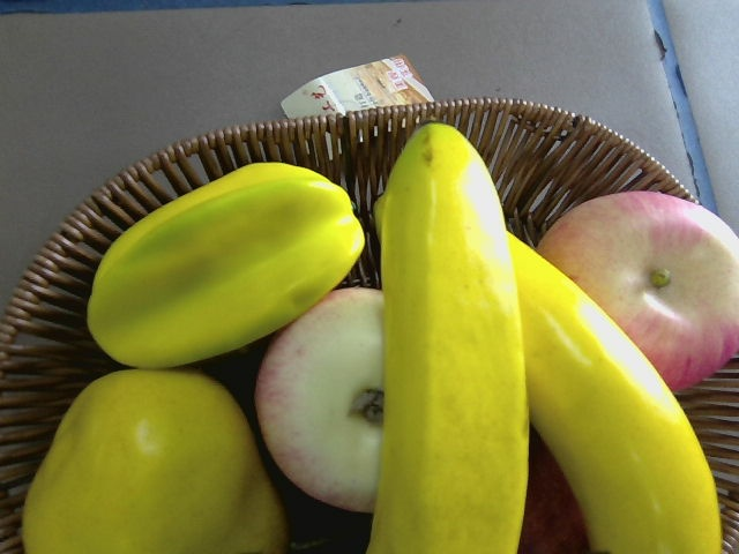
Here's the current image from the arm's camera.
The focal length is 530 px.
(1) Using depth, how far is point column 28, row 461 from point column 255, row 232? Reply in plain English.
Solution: I'd say 11.6 cm.
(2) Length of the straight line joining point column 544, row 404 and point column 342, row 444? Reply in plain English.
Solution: Just about 6.3 cm.
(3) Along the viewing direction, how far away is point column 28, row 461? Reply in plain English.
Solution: About 19.0 cm.
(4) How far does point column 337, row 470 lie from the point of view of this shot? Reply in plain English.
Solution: Depth: 16.5 cm.
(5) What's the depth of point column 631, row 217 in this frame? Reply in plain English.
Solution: Close to 19.5 cm.
